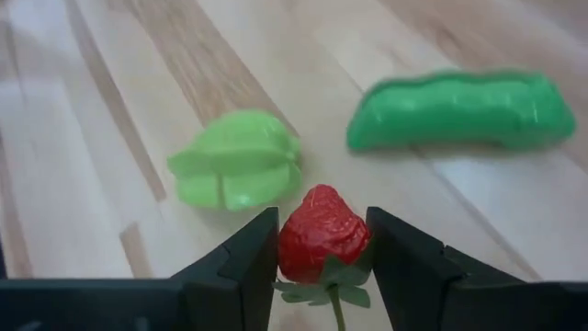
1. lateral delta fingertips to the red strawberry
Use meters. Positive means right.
-0.002
